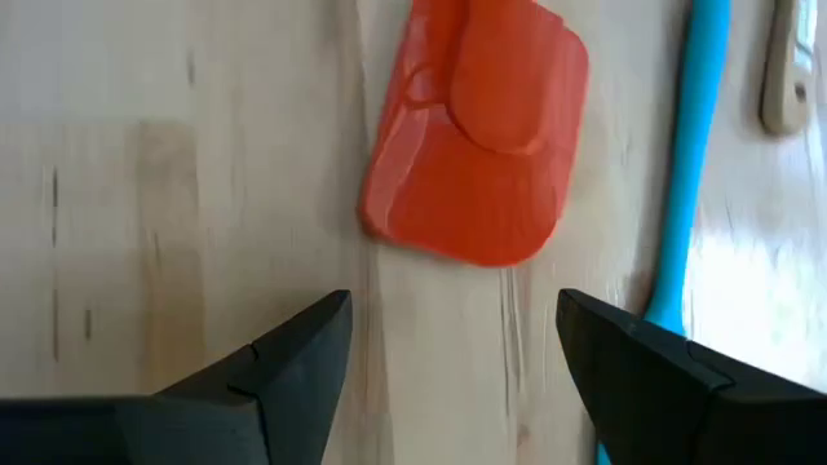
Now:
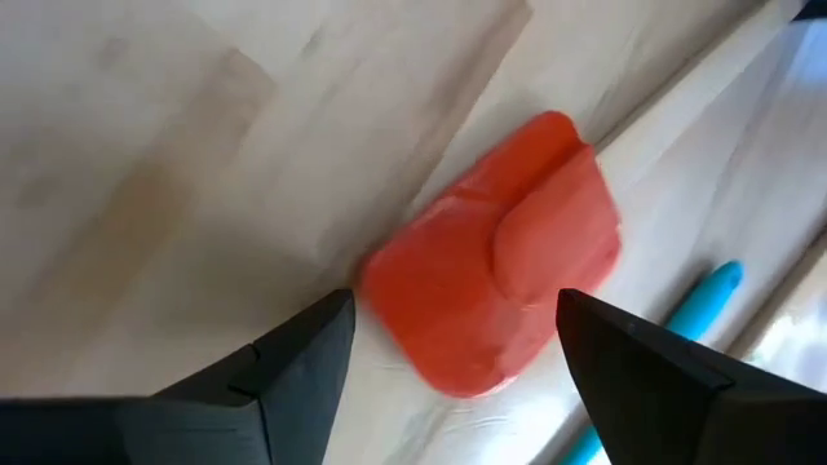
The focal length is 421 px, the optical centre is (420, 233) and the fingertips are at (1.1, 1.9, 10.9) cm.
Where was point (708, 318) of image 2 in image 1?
[716, 77]
